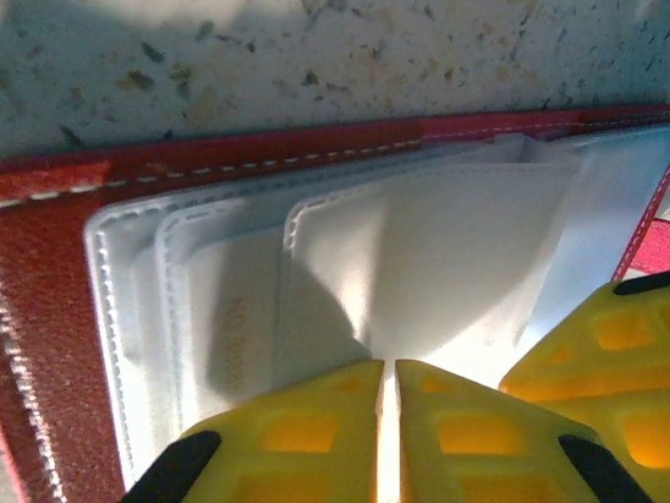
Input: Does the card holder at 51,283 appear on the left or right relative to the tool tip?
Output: left
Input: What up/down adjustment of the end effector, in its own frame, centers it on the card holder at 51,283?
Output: 4.1 centimeters up
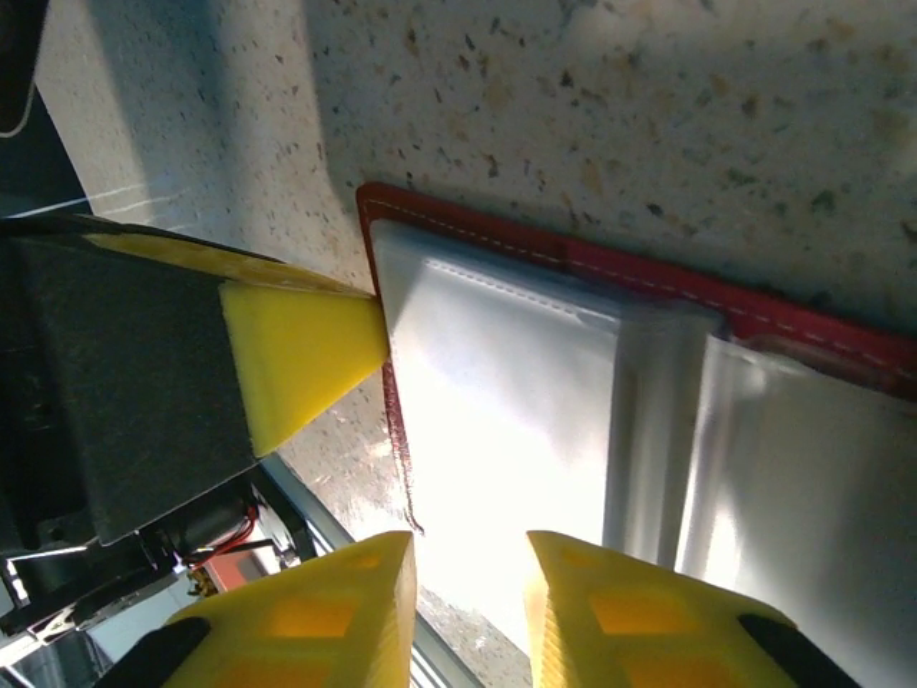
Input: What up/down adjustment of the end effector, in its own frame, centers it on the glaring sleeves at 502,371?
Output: 2.6 centimeters up
